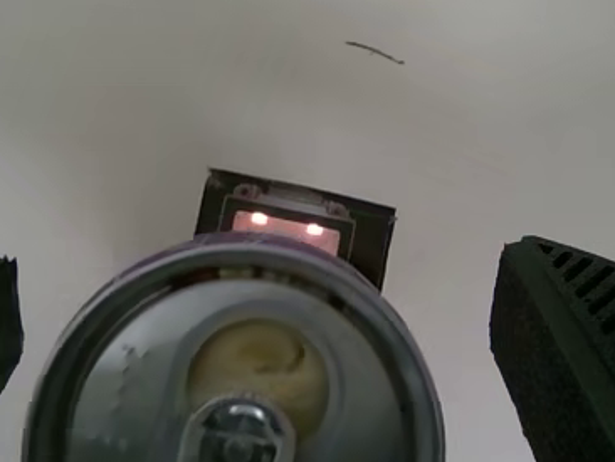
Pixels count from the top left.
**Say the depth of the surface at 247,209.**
236 mm

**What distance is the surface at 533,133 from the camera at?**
246 mm

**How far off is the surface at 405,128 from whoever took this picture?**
242 mm

